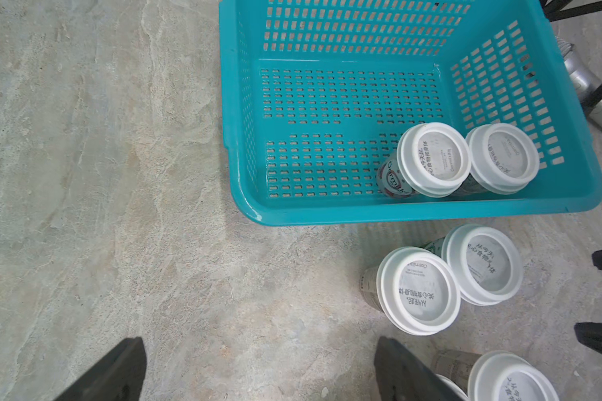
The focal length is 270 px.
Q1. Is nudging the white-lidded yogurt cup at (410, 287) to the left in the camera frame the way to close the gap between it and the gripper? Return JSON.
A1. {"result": "yes"}

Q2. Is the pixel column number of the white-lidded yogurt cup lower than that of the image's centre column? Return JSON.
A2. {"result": "no"}

